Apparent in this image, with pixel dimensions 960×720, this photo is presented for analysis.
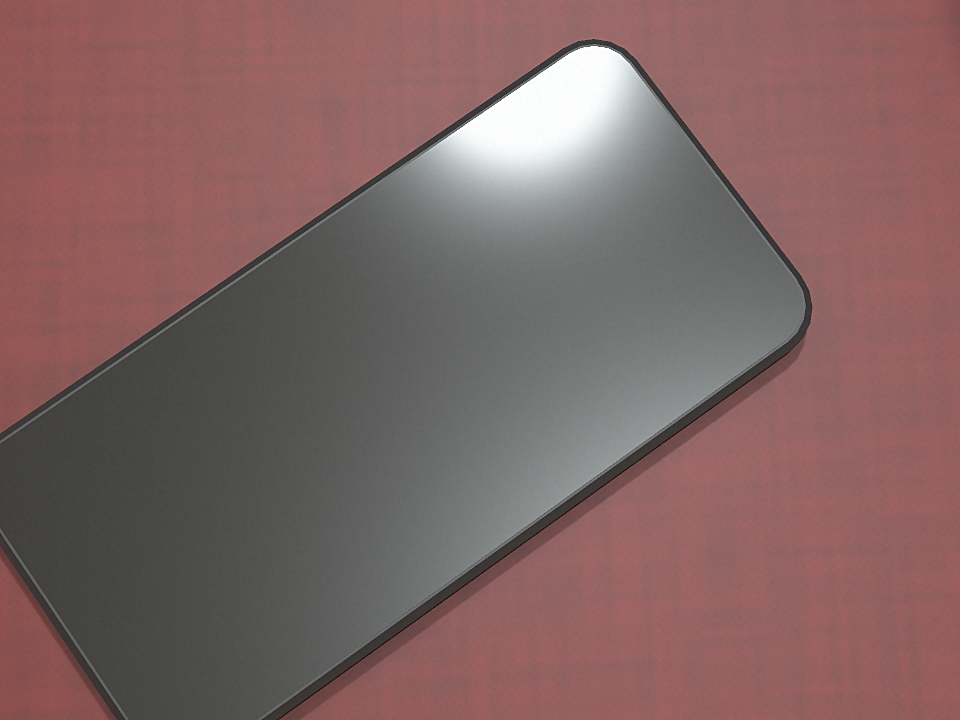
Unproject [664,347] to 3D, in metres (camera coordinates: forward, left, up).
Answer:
(0.342, -0.034, 0.002)

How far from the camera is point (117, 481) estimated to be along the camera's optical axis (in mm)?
337

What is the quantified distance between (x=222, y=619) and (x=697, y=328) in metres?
0.101

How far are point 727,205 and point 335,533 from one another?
9.4 cm

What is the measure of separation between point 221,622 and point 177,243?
7.3 centimetres

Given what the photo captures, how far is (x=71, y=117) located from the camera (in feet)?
1.173

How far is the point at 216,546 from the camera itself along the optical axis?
1.099ft

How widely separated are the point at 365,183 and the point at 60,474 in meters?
0.077

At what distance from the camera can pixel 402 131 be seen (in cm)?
35.8

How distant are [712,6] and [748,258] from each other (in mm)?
53

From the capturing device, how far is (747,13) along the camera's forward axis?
0.363m

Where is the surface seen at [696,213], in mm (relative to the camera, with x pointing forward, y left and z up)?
(347, -40, 27)

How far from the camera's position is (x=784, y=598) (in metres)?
0.343

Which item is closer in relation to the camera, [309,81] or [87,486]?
[87,486]

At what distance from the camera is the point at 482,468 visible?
13.31 inches

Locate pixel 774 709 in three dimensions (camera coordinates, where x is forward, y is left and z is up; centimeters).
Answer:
(33.9, -5.3, -6.3)

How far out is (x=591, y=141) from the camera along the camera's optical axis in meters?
0.349

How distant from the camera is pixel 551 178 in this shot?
13.69 inches

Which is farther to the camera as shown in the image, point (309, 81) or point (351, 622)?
point (309, 81)
